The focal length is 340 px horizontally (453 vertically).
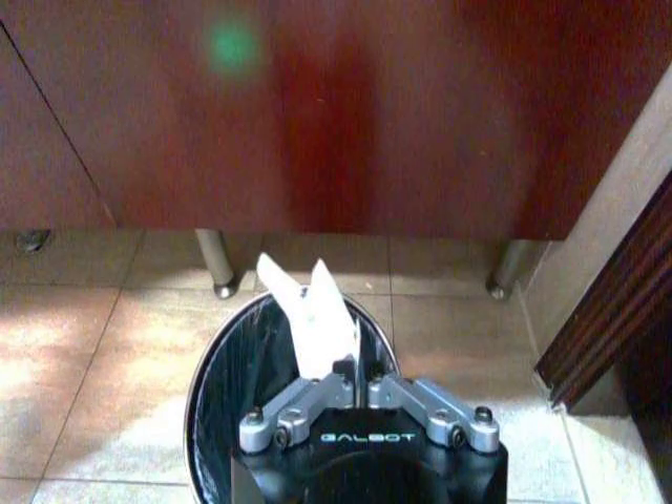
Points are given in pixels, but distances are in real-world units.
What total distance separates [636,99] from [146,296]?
2.895 ft

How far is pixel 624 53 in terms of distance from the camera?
388 mm

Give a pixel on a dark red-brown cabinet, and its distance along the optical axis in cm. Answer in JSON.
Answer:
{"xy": [315, 117], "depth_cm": 44.4}

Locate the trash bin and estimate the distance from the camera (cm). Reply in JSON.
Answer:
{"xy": [225, 362], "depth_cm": 41.3}

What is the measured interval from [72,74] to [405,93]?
408 millimetres

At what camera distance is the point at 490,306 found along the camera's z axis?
29.03 inches

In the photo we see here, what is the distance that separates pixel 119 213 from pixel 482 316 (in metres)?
0.699

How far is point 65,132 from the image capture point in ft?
1.525

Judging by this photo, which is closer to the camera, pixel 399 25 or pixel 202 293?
pixel 399 25

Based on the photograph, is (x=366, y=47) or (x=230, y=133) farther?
(x=230, y=133)

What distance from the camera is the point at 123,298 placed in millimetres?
747

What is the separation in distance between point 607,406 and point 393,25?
0.598 meters

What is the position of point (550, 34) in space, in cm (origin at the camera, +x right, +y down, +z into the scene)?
(23.4, -18.8, 37.7)

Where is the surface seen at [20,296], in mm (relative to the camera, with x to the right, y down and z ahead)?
(-699, 58, 748)

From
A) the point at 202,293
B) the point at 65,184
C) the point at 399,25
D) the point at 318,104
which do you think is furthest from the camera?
the point at 202,293

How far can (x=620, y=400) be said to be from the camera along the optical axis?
1.905 feet

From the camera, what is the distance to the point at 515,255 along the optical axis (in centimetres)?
66.8

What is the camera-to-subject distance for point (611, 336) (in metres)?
0.498

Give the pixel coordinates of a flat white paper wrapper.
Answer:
(315, 320)

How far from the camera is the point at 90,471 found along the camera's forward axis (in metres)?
0.575

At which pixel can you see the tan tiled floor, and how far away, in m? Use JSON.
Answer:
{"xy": [75, 358], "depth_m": 0.677}
